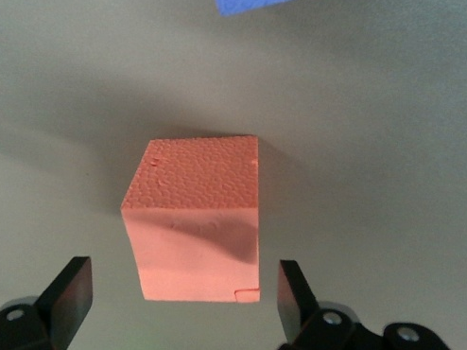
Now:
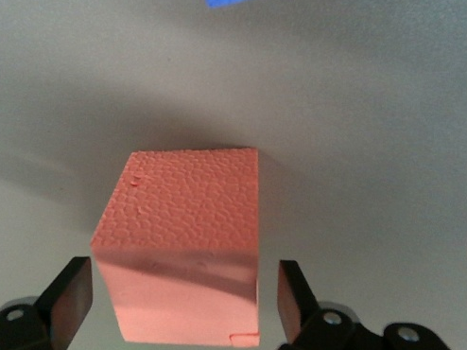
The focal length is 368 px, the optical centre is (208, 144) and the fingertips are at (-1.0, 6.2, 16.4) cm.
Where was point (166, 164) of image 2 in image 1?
[180, 148]
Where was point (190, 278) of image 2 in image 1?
[202, 237]
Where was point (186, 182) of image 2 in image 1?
[198, 162]
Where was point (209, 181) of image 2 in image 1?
[217, 160]
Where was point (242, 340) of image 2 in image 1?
[245, 295]
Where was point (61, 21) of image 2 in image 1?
[82, 24]
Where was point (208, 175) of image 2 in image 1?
[216, 156]
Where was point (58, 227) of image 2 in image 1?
[84, 210]
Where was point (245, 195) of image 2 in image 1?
[247, 170]
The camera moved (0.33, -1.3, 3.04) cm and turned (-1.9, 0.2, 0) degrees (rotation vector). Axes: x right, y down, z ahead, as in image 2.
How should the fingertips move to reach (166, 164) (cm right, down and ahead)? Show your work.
Match in image 1: (180, 148)
Lens distortion: small
Without the rotation = (180, 148) rotated by (1.9, -0.2, 0) degrees = (179, 136)
Shift in y = 136 − 164 = -28 px
Pixels from centre = 136 − 144 = -8 px
Depth = (focal length × move down − pixels from centre × move ahead) / shift = (368 × (-1.3) − (-8) × 3.04) / (-28) = (-478.4 − (-24.32)) / (-28) = -454.08 / (-28) = 16.2 cm
Right of the camera = (x − centre x) × depth / focal length = (166 − 208) × 16.2 / 368 = -1.8 cm
Down from the camera = (y − centre y) × depth / focal length = (164 − 144) × 16.2 / 368 = 0.9 cm
From the fingertips = (right, down, depth) − fingertips = (-1.8, 0.9, 16.2) − (-1.0, 6.2, 16.4) = (-0.8, -5.3, -0.2) cm
Between the fingers? no
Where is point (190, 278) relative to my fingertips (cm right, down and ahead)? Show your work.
Match in image 1: (202, 237)
Lens distortion: small
Without the rotation = (202, 237) rotated by (1.9, -0.2, 0) degrees = (201, 224)
Shift in y = 224 − 278 = -54 px
Pixels from centre = 224 − 144 = 80 px
Depth = (focal length × move down − pixels from centre × move ahead) / shift = (368 × (-1.3) − 80 × 3.04) / (-54) = (-478.4 − 243.2) / (-54) = -721.6 / (-54) = 13.4 cm
Right of the camera = (x − centre x) × depth / focal length = (190 − 208) × 13.4 / 368 = -0.7 cm
Down from the camera = (y − centre y) × depth / focal length = (278 − 144) × 13.4 / 368 = 4.9 cm
From the fingertips = (right, down, depth) − fingertips = (-0.7, 4.9, 13.4) − (-1.0, 6.2, 16.4) = (0.3, -1.3, -3.0) cm
Between the fingers? maybe
